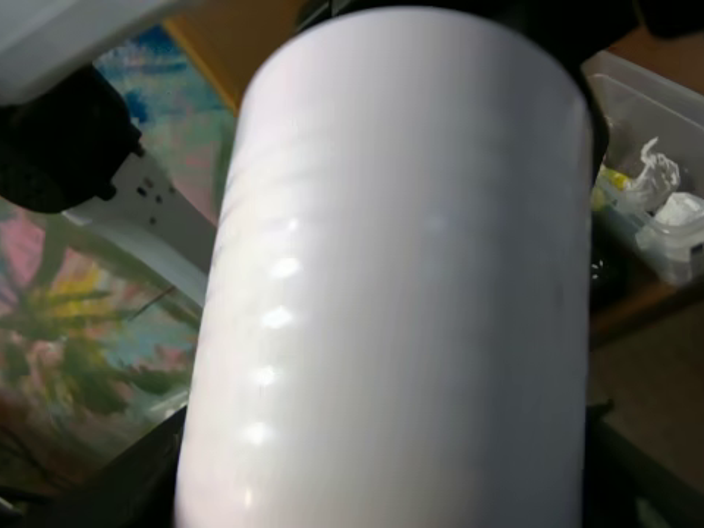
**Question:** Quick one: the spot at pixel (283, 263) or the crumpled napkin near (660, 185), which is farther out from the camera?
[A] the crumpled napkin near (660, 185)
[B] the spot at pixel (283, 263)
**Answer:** [A]

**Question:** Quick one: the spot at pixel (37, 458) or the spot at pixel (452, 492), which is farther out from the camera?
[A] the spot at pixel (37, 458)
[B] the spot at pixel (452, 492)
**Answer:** [A]

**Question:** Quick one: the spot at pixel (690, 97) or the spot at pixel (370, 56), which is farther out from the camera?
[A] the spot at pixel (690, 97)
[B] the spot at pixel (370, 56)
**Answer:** [A]

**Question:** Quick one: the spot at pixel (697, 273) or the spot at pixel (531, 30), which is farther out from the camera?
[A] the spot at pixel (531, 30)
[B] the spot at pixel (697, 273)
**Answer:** [B]

